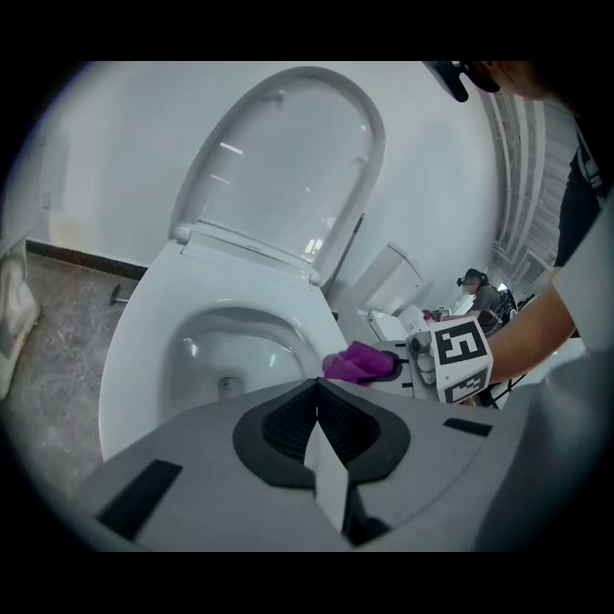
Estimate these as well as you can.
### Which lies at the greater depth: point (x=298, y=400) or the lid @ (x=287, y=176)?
The lid @ (x=287, y=176).

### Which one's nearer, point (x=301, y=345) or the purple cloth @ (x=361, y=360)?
The purple cloth @ (x=361, y=360).

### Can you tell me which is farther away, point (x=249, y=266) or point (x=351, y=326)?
Point (x=351, y=326).

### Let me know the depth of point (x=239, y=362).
Roughly 35.6 cm.

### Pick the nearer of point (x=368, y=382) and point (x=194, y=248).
Point (x=368, y=382).

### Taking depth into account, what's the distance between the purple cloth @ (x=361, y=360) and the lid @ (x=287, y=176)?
Roughly 40.2 cm.

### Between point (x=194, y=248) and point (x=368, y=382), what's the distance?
Roughly 38.0 cm.

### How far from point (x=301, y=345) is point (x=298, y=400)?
Roughly 24.9 cm.

